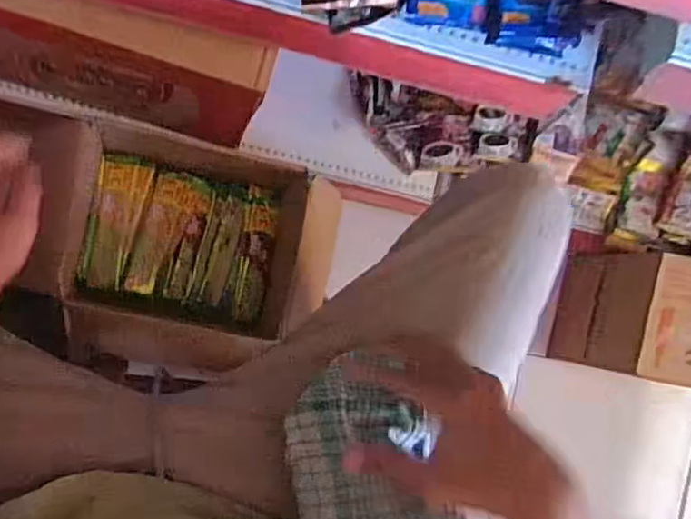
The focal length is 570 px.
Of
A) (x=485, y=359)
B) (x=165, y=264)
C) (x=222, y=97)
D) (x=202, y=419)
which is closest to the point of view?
(x=202, y=419)

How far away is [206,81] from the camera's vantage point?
2.209 ft

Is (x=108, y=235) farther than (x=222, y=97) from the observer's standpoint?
Yes

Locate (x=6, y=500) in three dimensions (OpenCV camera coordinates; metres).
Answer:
(-0.236, 0.168, 0.349)

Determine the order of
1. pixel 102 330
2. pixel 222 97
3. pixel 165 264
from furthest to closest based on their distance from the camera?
1. pixel 165 264
2. pixel 102 330
3. pixel 222 97

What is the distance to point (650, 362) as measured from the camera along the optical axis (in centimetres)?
96.0

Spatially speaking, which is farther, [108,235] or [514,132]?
[514,132]

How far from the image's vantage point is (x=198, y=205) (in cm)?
89.5

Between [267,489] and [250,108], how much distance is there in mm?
446

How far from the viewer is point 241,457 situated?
16.94 inches

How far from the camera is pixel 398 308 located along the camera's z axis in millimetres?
520

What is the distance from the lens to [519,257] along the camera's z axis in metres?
0.518

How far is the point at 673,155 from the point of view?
40.67 inches

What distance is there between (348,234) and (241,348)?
242 millimetres

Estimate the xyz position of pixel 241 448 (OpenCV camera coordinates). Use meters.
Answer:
(-0.083, 0.151, 0.435)

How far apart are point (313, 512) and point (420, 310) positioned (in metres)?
0.205

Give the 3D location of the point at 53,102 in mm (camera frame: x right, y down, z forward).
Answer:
(-385, -206, 727)

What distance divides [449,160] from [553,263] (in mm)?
423

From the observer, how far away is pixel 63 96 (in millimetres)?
721

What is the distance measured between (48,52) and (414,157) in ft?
1.760

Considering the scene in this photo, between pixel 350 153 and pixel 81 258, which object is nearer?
pixel 81 258

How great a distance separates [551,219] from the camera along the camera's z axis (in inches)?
20.52

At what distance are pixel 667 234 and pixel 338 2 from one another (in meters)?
0.738
